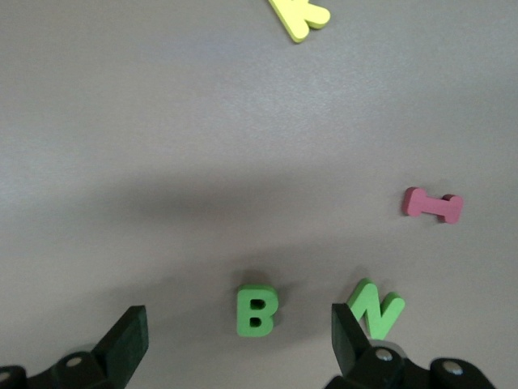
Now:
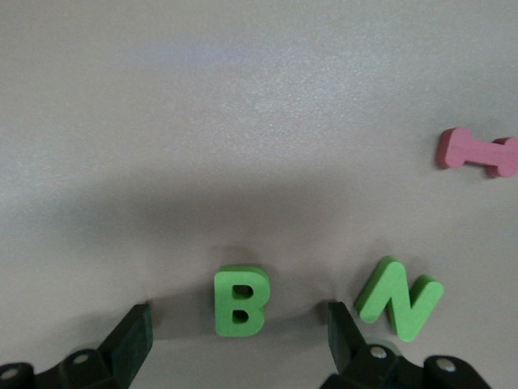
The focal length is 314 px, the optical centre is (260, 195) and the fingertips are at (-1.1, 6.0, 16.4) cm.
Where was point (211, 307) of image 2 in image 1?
[233, 314]
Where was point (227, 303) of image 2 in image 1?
[246, 312]
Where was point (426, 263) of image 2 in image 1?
[394, 284]
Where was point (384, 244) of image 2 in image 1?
[363, 269]
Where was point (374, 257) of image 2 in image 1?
[355, 279]
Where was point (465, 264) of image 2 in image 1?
[422, 285]
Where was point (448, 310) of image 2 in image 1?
[409, 319]
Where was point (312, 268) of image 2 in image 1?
[309, 286]
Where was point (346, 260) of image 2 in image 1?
[335, 281]
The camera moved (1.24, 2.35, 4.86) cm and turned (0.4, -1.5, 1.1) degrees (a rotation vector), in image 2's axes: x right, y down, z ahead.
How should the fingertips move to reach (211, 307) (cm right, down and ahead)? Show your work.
Match in image 1: (233, 314)
Lens distortion: small
Corrected for the turn = (233, 314) rotated by (-0.4, 1.5, -1.1) degrees = (244, 317)
Shift in x = 244 − 211 = 33 px
Pixels from centre = 244 − 260 = -16 px
Depth = (focal length × move right − pixels from centre × move ahead) / shift = (314 × 1.24 − (-16) × 4.86) / 33 = (389.36 − (-77.76)) / 33 = 467.12 / 33 = 14.2 cm
Right of the camera = (x − centre x) × depth / focal length = (211 − 260) × 14.2 / 314 = -2.2 cm
Down from the camera = (y − centre y) × depth / focal length = (307 − 195) × 14.2 / 314 = 5.1 cm
From the fingertips = (right, down, depth) − fingertips = (-2.2, 5.1, 14.2) − (-1.1, 6.0, 16.4) = (-1.1, -0.9, -2.2) cm
Would closing now pinch that exact spot? maybe
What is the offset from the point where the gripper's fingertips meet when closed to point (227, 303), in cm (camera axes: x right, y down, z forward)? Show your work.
Match in image 1: (246, 312)
Lens distortion: small
Corrected for the turn = (246, 312) rotated by (-0.4, 1.5, -1.1) degrees = (256, 315)
Shift in x = 256 − 227 = 29 px
Pixels from centre = 256 − 260 = -4 px
Depth = (focal length × move right − pixels from centre × move ahead) / shift = (314 × 1.24 − (-4) × 4.86) / 29 = (389.36 − (-19.44)) / 29 = 408.8 / 29 = 14.1 cm
Right of the camera = (x − centre x) × depth / focal length = (227 − 260) × 14.1 / 314 = -1.5 cm
Down from the camera = (y − centre y) × depth / focal length = (303 − 195) × 14.1 / 314 = 4.8 cm
From the fingertips = (right, down, depth) − fingertips = (-1.5, 4.8, 14.1) − (-1.1, 6.0, 16.4) = (-0.4, -1.2, -2.3) cm
Would closing now pinch that exact spot? maybe
